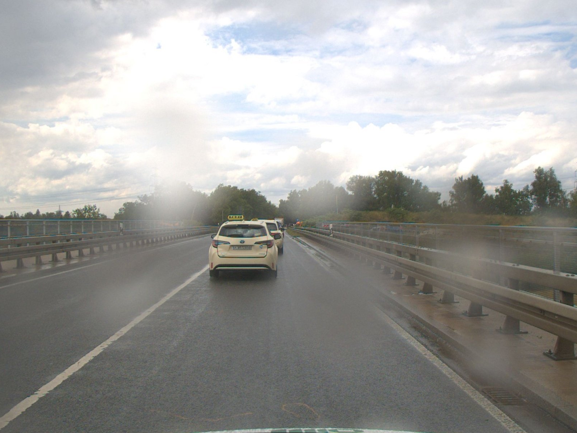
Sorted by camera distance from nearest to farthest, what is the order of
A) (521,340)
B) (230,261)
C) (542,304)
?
1. (542,304)
2. (521,340)
3. (230,261)

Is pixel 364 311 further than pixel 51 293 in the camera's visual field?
No

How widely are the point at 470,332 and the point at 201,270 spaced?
10730 mm

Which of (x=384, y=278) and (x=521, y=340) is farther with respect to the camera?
(x=384, y=278)

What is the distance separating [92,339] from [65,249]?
13251 millimetres

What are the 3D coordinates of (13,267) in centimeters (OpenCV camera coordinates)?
(-798, 140, 1689)

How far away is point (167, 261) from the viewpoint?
20615 millimetres

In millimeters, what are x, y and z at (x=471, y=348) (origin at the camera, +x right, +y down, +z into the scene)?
(2139, 1472, 6815)

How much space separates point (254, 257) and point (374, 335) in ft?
22.0

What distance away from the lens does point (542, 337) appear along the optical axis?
6964 millimetres

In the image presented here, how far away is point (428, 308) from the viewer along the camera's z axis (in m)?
9.43

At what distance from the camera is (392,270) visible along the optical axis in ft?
51.1

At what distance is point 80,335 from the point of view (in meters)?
7.64

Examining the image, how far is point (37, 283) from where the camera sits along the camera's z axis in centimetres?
1333

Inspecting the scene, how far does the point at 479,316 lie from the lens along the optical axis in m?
8.45

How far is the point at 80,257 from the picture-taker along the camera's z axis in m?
21.5

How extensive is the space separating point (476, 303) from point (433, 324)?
35.5 inches

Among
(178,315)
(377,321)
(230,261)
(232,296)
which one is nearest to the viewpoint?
(377,321)

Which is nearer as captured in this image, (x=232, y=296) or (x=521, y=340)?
(x=521, y=340)

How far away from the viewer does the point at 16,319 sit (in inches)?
343

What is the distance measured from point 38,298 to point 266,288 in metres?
5.25

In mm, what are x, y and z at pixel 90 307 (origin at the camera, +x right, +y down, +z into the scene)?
(-3357, 1481, 9878)

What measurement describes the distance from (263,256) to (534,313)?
8575 mm
